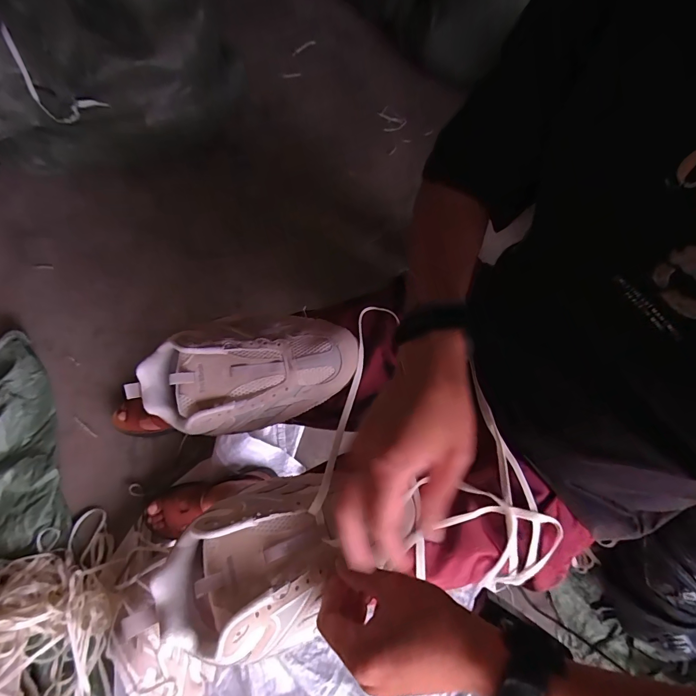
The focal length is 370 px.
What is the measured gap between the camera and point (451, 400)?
0.848 ft

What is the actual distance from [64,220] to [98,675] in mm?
1096

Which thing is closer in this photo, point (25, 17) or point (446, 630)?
point (446, 630)

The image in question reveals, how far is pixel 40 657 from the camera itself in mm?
677

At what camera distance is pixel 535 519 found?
0.365 m

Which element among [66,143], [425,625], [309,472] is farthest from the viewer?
[66,143]

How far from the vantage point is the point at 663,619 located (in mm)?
622

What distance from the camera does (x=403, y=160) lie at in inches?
45.24

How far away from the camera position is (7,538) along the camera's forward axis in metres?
0.786

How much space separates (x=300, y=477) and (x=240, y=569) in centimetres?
11.1

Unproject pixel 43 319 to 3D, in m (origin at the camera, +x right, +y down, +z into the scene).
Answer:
(-0.842, -0.079, 1.018)

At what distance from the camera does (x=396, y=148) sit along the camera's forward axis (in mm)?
1152

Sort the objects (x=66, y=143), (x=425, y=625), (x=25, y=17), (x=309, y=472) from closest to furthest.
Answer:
(x=425, y=625) → (x=309, y=472) → (x=25, y=17) → (x=66, y=143)

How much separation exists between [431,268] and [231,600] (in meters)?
0.339

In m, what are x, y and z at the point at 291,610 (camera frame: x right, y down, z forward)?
(-0.049, 0.228, 0.319)

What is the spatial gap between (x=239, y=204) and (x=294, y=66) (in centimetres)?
69.8

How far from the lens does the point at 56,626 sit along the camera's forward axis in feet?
2.305

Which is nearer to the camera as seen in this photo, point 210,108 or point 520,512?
point 520,512

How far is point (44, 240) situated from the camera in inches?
41.21

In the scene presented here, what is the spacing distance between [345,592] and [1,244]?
52.82 inches

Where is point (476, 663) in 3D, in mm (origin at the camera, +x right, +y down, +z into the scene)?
(85, 208, 243)

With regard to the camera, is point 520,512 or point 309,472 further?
point 309,472

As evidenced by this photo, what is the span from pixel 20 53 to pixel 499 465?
48.80 inches
